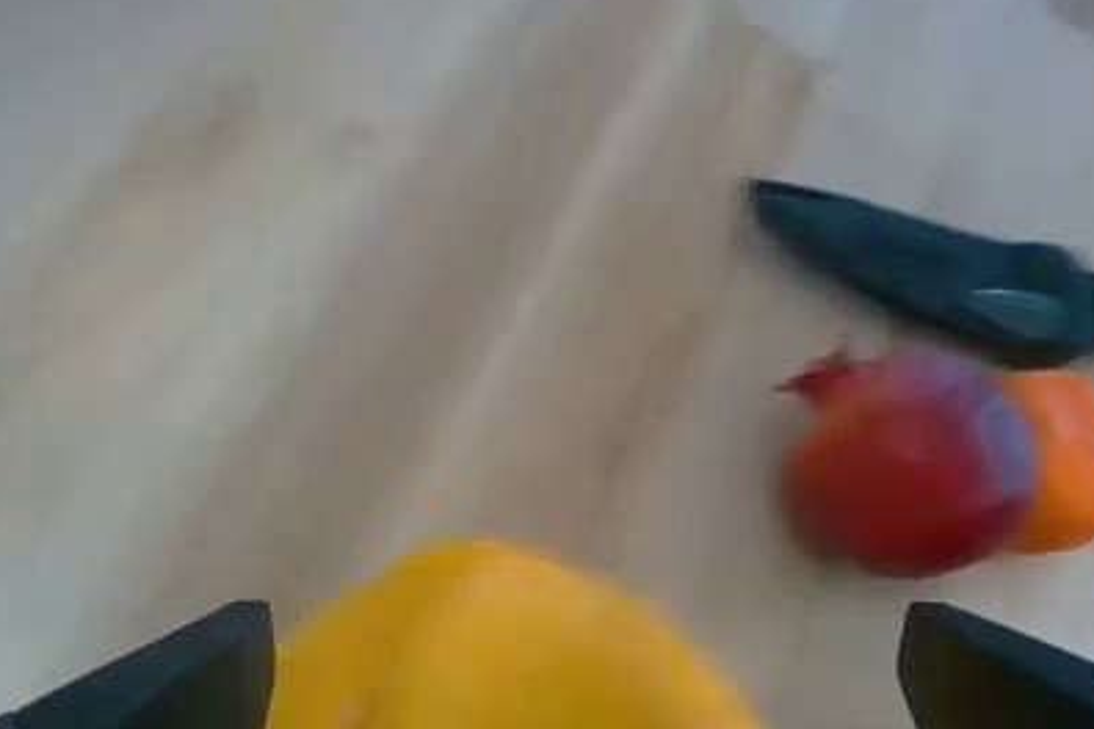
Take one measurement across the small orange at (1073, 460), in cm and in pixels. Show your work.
Physical size ≈ 4.0 cm
Edge pixels: (1068, 371), (1079, 545)
Apparent size = sqrt((1079 - 1068)^2 + (545 - 371)^2) = 174 px
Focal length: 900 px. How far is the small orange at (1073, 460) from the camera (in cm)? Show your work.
Distance from the camera = focal length * physical size / apparent size = 900 * 4.0 / 174 = 20.7 cm
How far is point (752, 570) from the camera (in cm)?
19.6
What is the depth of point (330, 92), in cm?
20.4
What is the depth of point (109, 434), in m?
0.17
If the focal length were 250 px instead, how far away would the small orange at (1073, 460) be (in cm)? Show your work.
Distance from the camera = focal length * physical size / apparent size = 250 * 4.0 / 174 = 5.7 cm
